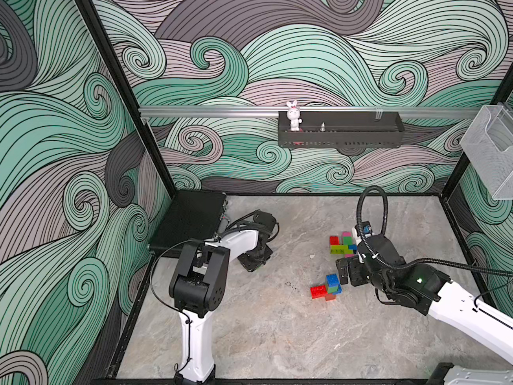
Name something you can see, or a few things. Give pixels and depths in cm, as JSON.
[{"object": "blue lego brick", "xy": [332, 279], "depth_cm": 85.0}, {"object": "red long lego brick", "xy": [319, 291], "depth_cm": 88.6}]
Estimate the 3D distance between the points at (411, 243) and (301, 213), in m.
0.44
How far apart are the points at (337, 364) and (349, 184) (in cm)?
72.0
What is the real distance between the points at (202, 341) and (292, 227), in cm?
59.8
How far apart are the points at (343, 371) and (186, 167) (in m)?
0.94
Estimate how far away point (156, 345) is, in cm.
83.7
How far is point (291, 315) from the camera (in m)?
0.90
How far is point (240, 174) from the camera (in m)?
1.23
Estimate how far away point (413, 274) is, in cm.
53.6
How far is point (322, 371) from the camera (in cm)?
79.7
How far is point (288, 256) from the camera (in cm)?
103.5
